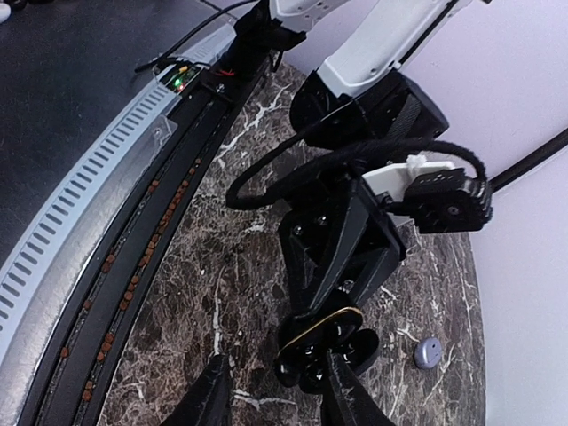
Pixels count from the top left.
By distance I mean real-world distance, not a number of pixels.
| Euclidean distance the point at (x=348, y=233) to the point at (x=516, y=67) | 72.8 cm |
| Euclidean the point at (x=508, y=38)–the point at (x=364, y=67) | 56.5 cm |
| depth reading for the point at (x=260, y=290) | 32.0 cm |
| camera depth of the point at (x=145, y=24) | 41.6 cm |
